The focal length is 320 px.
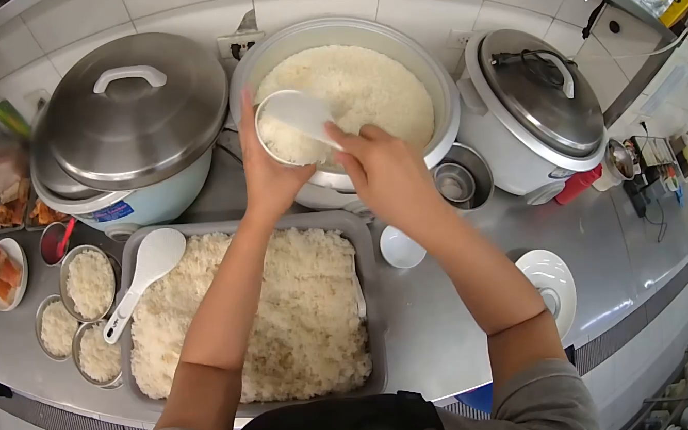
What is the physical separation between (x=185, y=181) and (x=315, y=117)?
0.418 metres

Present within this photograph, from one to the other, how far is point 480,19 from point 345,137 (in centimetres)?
74.0

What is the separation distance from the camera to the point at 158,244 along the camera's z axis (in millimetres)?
525

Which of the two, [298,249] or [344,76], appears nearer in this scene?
[298,249]

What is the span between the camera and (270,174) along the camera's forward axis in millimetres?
389

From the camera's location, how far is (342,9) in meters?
0.656

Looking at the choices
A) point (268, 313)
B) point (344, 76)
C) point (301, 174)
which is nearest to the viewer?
point (301, 174)

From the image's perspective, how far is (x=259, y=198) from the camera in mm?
391

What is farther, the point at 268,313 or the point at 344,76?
the point at 344,76

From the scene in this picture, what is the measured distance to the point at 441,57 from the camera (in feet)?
2.780

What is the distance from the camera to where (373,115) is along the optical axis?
629 millimetres

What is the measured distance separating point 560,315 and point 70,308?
3.821 ft

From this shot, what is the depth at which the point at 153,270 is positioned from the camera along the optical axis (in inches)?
20.01

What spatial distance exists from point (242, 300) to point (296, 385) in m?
0.258

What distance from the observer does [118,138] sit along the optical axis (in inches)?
18.13

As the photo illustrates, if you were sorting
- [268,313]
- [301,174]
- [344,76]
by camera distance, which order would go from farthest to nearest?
1. [344,76]
2. [268,313]
3. [301,174]

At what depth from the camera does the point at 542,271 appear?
26.41 inches

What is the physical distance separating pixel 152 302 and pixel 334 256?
35.9cm

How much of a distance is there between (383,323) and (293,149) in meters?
0.354

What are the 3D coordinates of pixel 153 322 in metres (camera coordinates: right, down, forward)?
(-0.331, 0.196, 0.466)

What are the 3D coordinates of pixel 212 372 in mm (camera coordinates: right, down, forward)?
(-155, 197, 331)

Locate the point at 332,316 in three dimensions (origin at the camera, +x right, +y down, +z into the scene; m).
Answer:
(-0.018, 0.186, 0.563)
